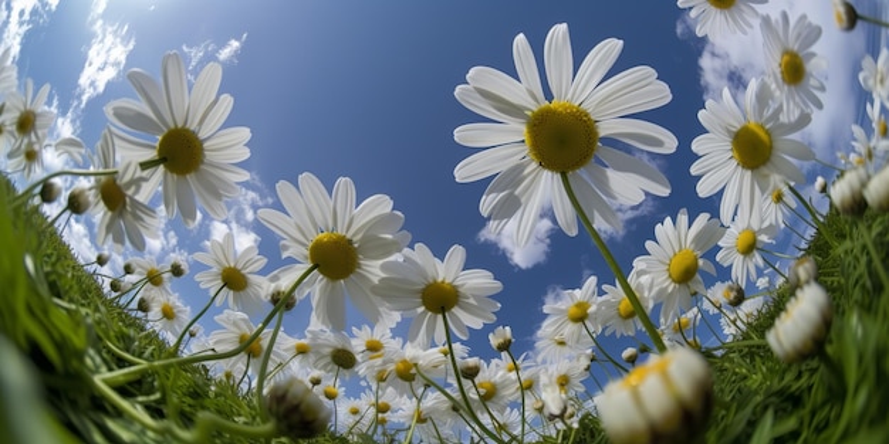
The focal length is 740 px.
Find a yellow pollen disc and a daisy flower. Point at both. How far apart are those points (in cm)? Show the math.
Yellow pollen disc: pixel (561, 136), depth ≈ 15.2 cm
Daisy flower: pixel (560, 135), depth ≈ 15.2 cm
Difference across the image ≈ 0.0 cm
Depth difference = 15.2 - 15.2 = 0.0 cm
Straight-line distance = sqrt(difference across the image^2 + depth difference^2) = sqrt(0.0^2 + 0.0^2) = 0.0 cm
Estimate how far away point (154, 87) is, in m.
0.158
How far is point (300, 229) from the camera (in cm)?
15.8
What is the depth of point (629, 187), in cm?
15.3
